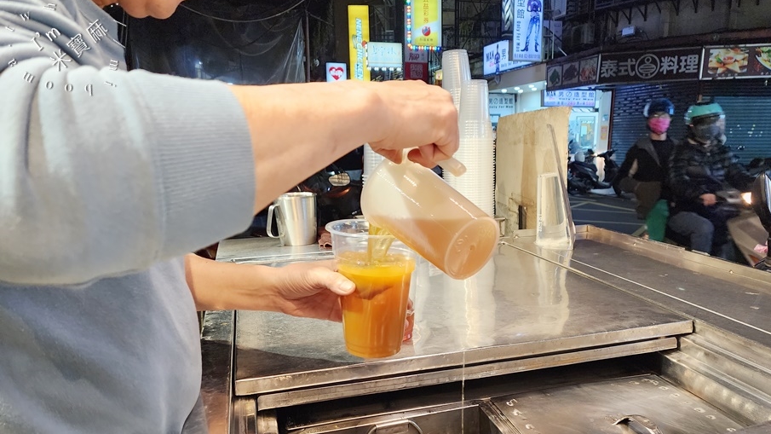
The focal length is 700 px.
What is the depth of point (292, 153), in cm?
56.3
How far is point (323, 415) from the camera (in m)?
0.945
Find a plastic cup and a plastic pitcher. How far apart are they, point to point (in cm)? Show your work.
Plastic cup: at (373, 289), depth ≈ 78.1 cm
Plastic pitcher: at (430, 217), depth ≈ 76.9 cm
Offset across the image ≈ 10.0 cm
Depth offset = 78.1 - 76.9 = 1.2 cm
Distance = √(offset across the image² + depth offset²) = √(10.0² + 1.2²) = 10.1 cm
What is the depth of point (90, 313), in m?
0.640
